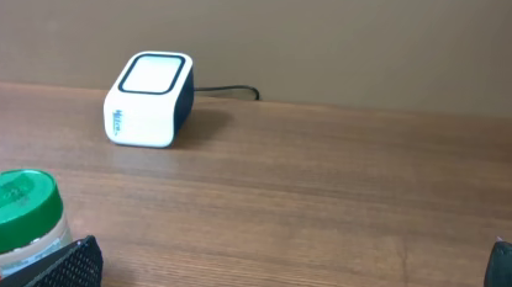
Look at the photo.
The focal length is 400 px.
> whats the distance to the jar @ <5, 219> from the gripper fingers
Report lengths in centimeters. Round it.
24 cm
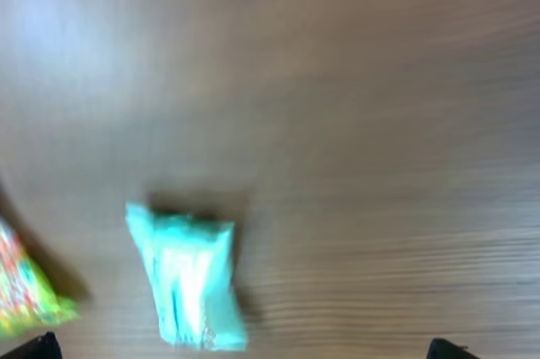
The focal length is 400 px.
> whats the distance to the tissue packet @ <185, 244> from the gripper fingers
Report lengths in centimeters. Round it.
21 cm
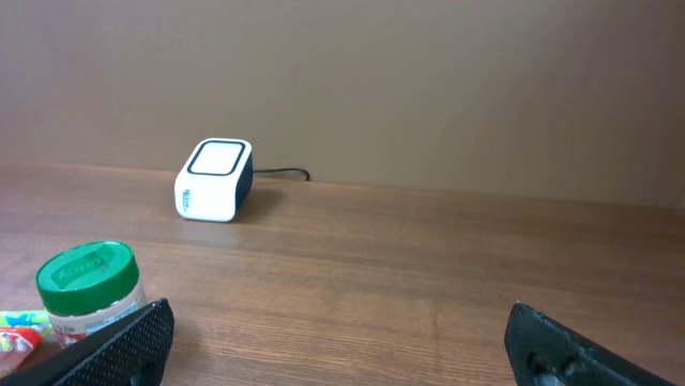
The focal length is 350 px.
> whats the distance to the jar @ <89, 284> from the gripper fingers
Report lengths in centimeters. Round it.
24 cm
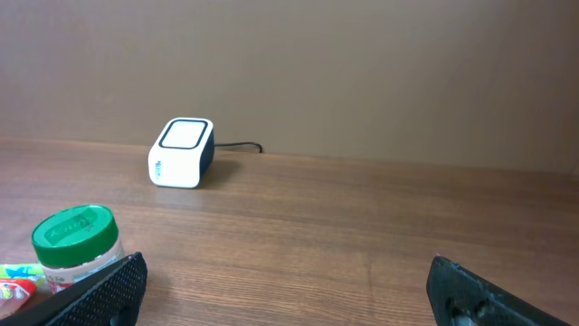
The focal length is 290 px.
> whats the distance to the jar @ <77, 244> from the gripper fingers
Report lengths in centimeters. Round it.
24 cm
